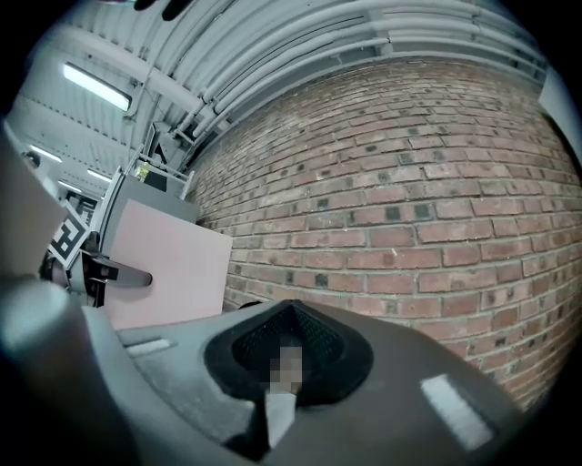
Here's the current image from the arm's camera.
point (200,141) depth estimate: 1391 millimetres
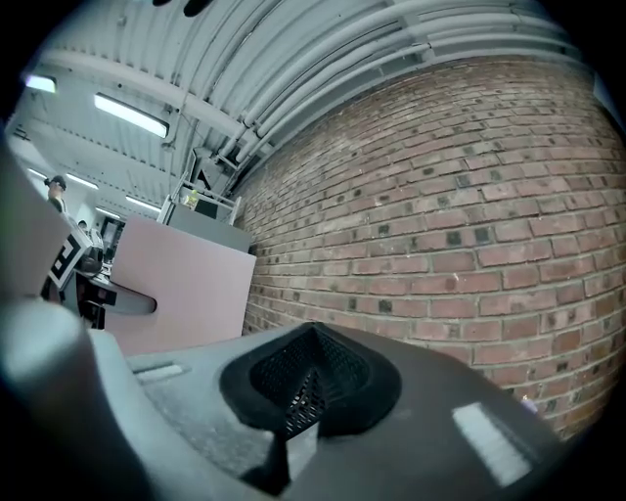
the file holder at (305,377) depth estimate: 88 millimetres
